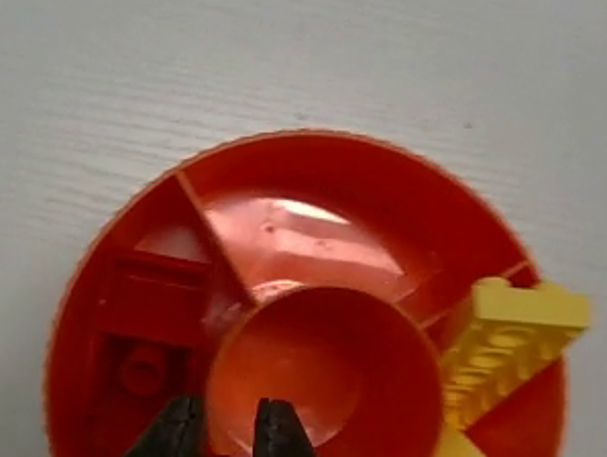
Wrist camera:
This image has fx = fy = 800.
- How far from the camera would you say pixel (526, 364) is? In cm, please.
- about 22.8 cm
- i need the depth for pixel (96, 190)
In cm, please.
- about 31.2 cm
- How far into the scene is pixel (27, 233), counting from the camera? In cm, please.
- about 30.6 cm
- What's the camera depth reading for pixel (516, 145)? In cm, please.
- about 33.8 cm
